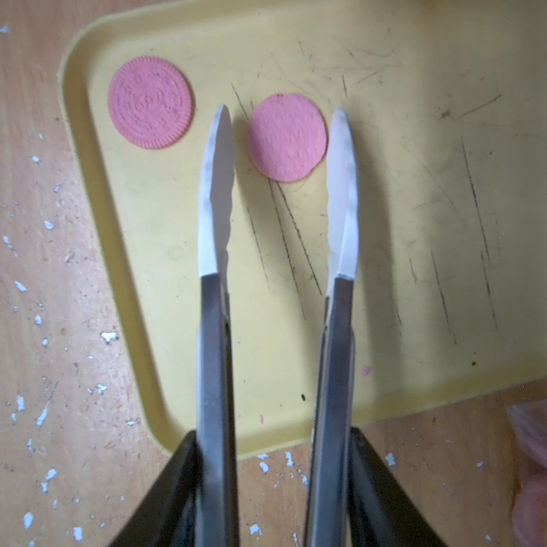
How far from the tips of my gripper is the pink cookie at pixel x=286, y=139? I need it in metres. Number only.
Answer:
0.14
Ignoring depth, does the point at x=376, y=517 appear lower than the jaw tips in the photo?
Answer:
yes
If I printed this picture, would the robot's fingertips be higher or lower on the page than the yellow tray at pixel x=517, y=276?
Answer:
lower
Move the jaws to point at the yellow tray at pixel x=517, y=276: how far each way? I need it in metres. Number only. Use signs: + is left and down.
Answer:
-0.15, 0.00
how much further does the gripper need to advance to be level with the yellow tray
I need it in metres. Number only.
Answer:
0.10
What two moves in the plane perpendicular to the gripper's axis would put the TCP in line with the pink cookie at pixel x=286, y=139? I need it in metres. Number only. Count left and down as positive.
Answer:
-0.01, -0.07
